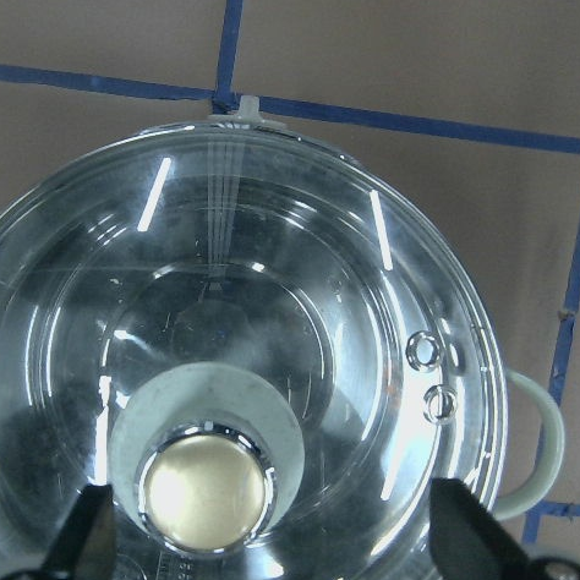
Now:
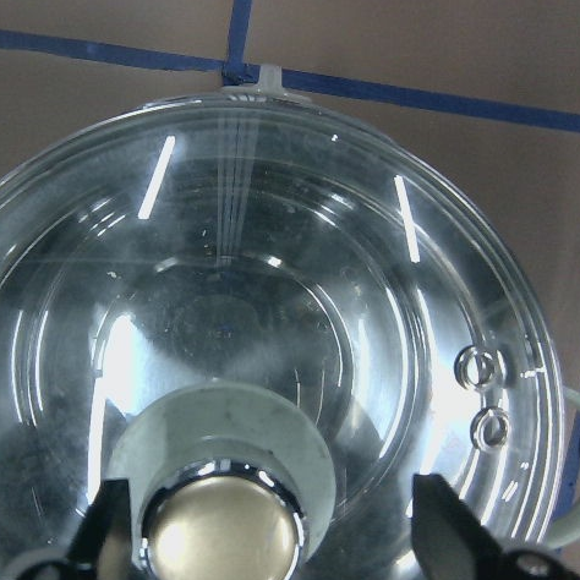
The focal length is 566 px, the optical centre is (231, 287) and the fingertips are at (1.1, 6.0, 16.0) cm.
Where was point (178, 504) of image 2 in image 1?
[167, 458]
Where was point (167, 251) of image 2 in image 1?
[163, 259]
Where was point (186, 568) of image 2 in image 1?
[173, 510]
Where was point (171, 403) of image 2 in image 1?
[163, 379]
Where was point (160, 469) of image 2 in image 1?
[154, 434]
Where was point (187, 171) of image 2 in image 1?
[180, 188]
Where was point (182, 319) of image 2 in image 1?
[178, 321]
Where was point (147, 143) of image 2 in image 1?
[142, 164]
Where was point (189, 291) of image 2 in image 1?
[183, 296]
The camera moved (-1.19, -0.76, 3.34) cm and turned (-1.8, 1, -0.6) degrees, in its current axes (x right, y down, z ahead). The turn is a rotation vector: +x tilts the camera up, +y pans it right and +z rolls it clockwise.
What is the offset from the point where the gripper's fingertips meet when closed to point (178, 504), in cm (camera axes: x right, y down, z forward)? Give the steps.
Match in image 1: (167, 458)
Lens distortion: small
Corrected for the turn = (167, 458) rotated by (1.8, -1, 0.6) degrees = (156, 438)
Shift in y = 438 - 504 = -66 px
Pixels from centre = 438 - 287 = 151 px
Depth = (focal length * move down - pixels from centre * move ahead) / shift = (566 * (-0.76) - 151 * 3.34) / (-66) = (-430.16 - 504.34) / (-66) = -934.5 / (-66) = 14.2 cm
Right of the camera = (x - centre x) * depth / focal length = (178 - 231) * 14.2 / 566 = -1.3 cm
Down from the camera = (y - centre y) * depth / focal length = (504 - 287) * 14.2 / 566 = 5.4 cm
Offset = (right, down, depth) - fingertips = (-1.3, 5.4, 14.2) - (1.1, 6.0, 16.0) = (-2.4, -0.6, -1.8) cm
Between the fingers? maybe
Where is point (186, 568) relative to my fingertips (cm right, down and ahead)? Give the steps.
Match in image 1: (173, 510)
Lens distortion: small
Corrected for the turn = (173, 510) rotated by (1.8, -1, 0.6) degrees = (162, 489)
Shift in y = 489 - 568 = -79 px
Pixels from centre = 489 - 287 = 202 px
Depth = (focal length * move down - pixels from centre * move ahead) / shift = (566 * (-0.76) - 202 * 3.34) / (-79) = (-430.16 - 674.68) / (-79) = -1104.84 / (-79) = 14.0 cm
Right of the camera = (x - centre x) * depth / focal length = (186 - 231) * 14.0 / 566 = -1.1 cm
Down from the camera = (y - centre y) * depth / focal length = (568 - 287) * 14.0 / 566 = 7.0 cm
Offset = (right, down, depth) - fingertips = (-1.1, 7.0, 14.0) - (1.1, 6.0, 16.0) = (-2.2, 1.0, -2.0) cm
Between the fingers? maybe
